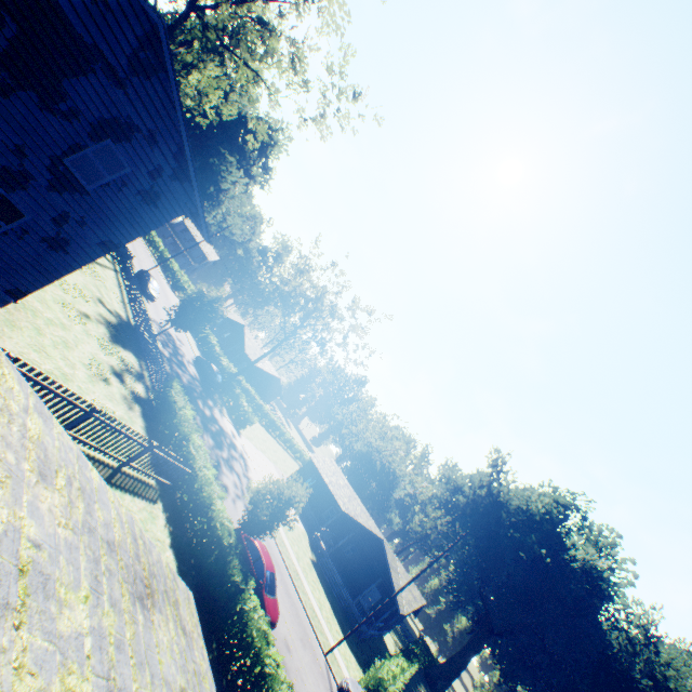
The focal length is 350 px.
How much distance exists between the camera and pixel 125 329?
25.1 meters

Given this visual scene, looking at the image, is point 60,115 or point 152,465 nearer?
point 60,115

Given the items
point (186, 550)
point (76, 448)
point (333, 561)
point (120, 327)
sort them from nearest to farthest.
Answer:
1. point (76, 448)
2. point (186, 550)
3. point (120, 327)
4. point (333, 561)

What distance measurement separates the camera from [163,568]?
4281 millimetres

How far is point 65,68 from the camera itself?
9875 mm

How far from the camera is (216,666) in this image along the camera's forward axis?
40.3 ft

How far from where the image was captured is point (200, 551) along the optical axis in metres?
14.7

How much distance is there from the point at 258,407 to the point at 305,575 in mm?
31546

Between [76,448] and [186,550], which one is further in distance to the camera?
[186,550]

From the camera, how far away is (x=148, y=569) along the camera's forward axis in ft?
11.9

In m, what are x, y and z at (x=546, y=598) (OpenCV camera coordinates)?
(25.05, 31.54, 43.22)

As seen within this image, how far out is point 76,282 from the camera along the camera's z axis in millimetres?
21859

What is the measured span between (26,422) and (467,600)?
3034 inches

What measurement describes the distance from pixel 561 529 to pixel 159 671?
6524 centimetres

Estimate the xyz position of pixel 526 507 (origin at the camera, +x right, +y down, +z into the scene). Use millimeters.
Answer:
(27707, 24878, 53250)

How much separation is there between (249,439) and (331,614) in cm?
1969

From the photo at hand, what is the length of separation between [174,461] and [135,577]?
46.7 ft

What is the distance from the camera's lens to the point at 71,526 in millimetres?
2271

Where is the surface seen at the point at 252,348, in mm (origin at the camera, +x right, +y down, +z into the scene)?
(-16557, 479, 61250)

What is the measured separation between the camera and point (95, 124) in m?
10.9

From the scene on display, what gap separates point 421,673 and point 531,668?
16.0 m

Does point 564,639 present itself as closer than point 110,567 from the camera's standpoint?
No

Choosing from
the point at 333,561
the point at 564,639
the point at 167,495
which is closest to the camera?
the point at 167,495
